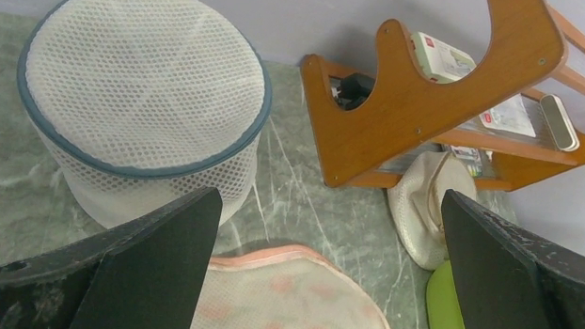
Q: The wooden rack near (415, 110), left of the hand or right of it? Format: JSON
A: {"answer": "right"}
Q: Current distance from fingertips to the laundry bag near (143, 82)? Report lengths in millimeters. Format: JSON
A: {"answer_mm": 207}
Q: The wooden rack near (415, 110): how far in front of the fingers, along the direction the hand points? Report lengths in millimeters. Format: JSON
A: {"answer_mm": 215}
